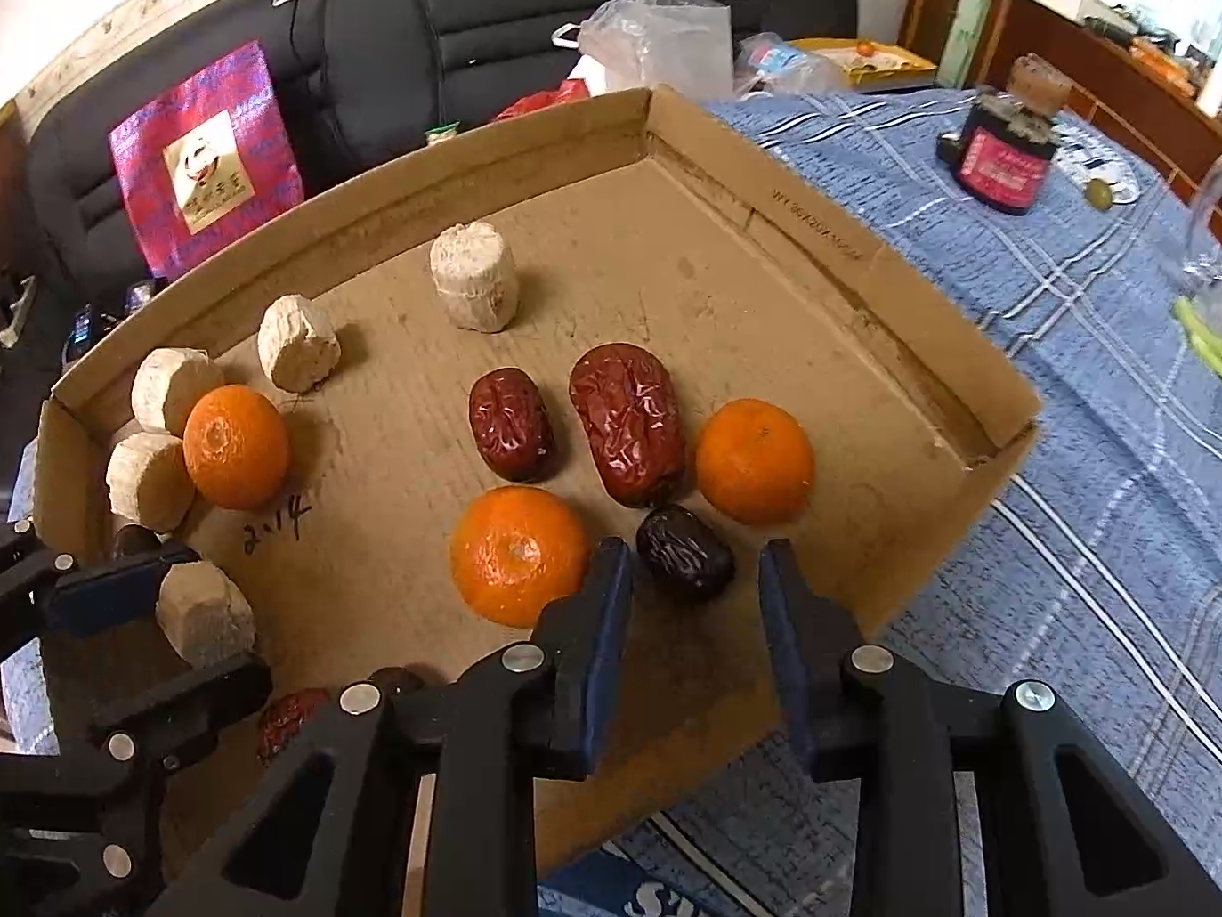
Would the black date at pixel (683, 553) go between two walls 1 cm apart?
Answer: No.
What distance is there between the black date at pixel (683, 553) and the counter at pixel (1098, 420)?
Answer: 16.1 cm.
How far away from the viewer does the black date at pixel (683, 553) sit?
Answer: 12.7 cm.
